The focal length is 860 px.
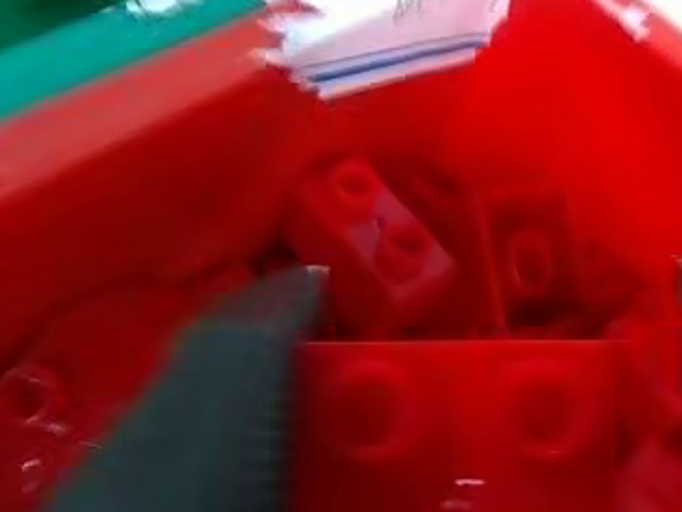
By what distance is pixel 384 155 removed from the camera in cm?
17.1

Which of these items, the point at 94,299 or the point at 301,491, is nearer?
the point at 301,491

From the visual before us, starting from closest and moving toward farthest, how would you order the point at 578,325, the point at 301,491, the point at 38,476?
the point at 301,491, the point at 38,476, the point at 578,325

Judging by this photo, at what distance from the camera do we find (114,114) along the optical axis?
0.117 metres

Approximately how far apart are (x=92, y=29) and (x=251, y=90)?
0.023 metres

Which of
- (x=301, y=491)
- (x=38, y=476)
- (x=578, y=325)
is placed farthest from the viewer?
(x=578, y=325)

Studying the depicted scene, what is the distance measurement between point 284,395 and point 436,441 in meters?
0.016

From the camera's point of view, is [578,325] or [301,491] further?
[578,325]

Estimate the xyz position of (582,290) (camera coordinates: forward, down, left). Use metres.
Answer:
(0.178, 0.007, -0.051)

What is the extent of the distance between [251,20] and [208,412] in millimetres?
77

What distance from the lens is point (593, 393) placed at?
0.290 ft

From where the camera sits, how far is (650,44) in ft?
0.502

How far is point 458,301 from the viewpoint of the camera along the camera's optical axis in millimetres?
165

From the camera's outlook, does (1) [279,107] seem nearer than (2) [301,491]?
No

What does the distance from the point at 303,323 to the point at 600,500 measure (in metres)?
0.036

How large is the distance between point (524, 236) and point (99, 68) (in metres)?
0.090

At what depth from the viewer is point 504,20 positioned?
0.169 m

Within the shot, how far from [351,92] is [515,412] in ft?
0.253

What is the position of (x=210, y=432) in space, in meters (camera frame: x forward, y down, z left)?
(0.071, 0.014, 0.010)

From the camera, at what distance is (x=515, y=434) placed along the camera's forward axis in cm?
8.8

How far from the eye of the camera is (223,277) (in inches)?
6.15

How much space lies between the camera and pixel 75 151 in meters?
0.113

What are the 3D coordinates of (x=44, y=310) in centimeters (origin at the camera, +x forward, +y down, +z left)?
(13.0, 0.8, 4.2)
